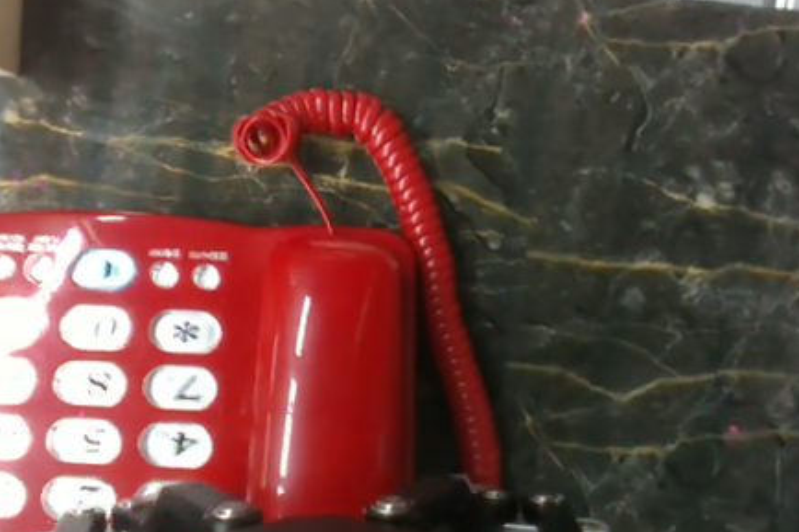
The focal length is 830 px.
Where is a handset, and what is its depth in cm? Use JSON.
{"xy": [335, 335], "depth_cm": 26.6}
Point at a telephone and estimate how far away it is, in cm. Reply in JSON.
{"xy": [181, 348], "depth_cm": 27.8}
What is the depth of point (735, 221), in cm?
30.1
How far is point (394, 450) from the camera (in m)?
0.266
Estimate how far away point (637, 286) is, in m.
0.304
